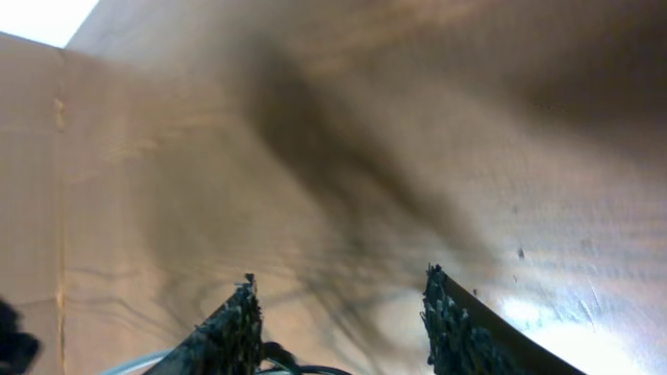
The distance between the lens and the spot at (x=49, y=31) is 757 millimetres.
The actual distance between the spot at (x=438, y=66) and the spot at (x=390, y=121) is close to 49 millimetres.
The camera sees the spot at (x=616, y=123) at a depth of 168 millimetres.
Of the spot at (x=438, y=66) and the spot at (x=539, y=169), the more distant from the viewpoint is the spot at (x=438, y=66).
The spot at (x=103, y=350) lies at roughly 610 millimetres from the camera.
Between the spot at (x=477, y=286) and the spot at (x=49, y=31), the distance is 998 millimetres.
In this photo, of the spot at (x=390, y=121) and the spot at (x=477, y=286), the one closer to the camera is the spot at (x=477, y=286).
